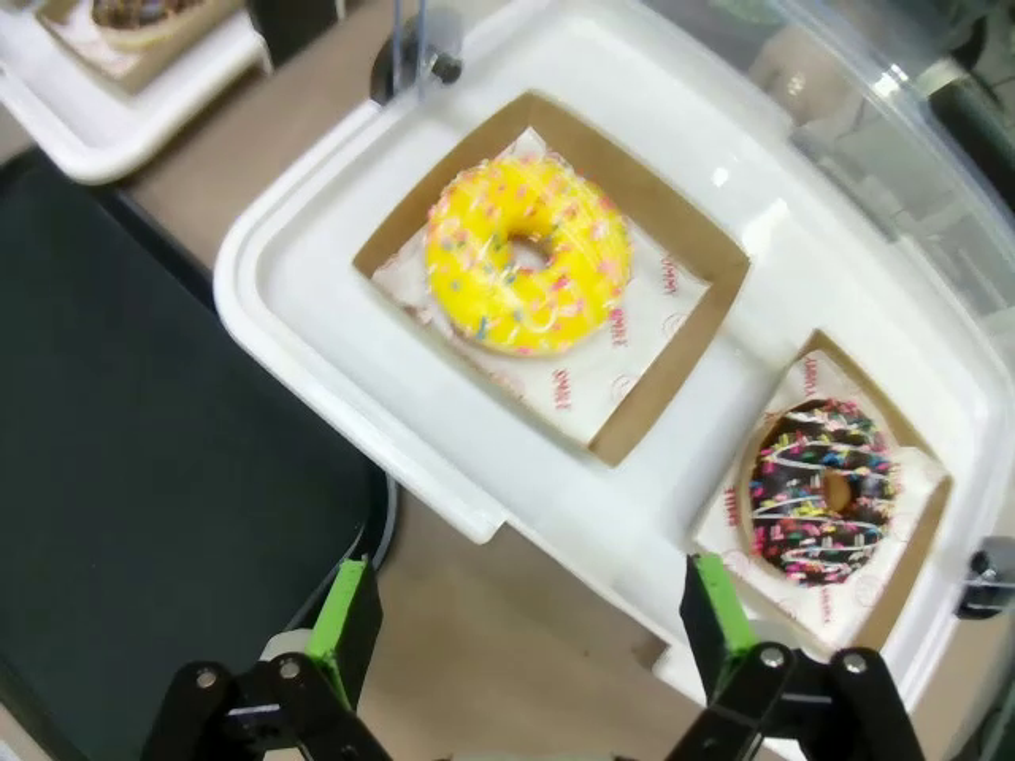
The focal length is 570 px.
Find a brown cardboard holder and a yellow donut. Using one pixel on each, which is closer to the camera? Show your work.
Brown cardboard holder: pixel (639, 194), depth: about 26.6 cm
Yellow donut: pixel (519, 309), depth: about 23.4 cm
Comparison: 23.4 < 26.6
Closer to the camera: yellow donut
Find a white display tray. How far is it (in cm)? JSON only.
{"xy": [619, 64], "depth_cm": 30.6}
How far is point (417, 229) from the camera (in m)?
0.252
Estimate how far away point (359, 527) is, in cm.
24.4
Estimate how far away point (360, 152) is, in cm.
25.1
